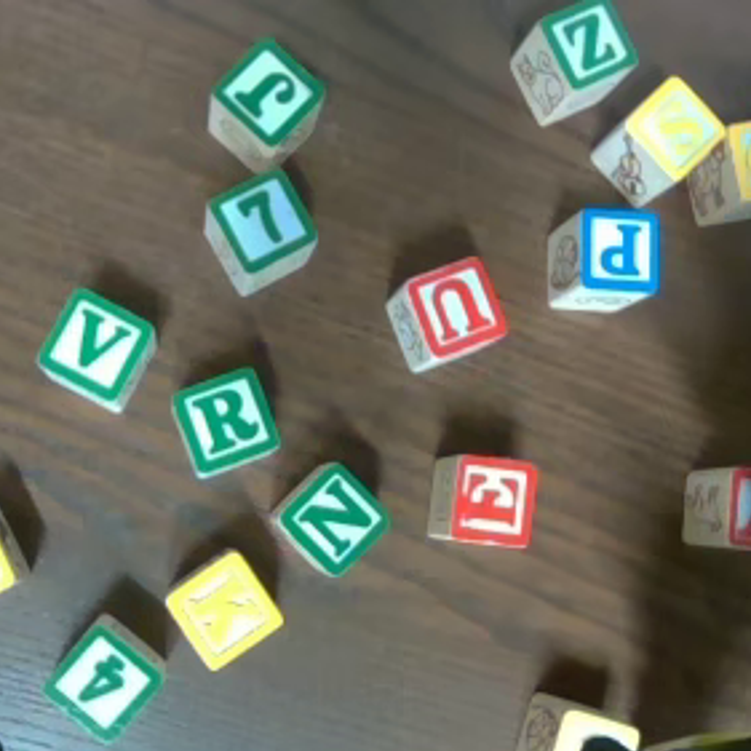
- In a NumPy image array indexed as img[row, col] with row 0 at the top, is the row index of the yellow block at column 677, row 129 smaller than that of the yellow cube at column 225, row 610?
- yes
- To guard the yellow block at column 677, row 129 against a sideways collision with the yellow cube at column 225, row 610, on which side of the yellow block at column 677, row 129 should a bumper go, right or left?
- left
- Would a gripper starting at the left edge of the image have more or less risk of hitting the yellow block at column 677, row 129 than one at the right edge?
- less
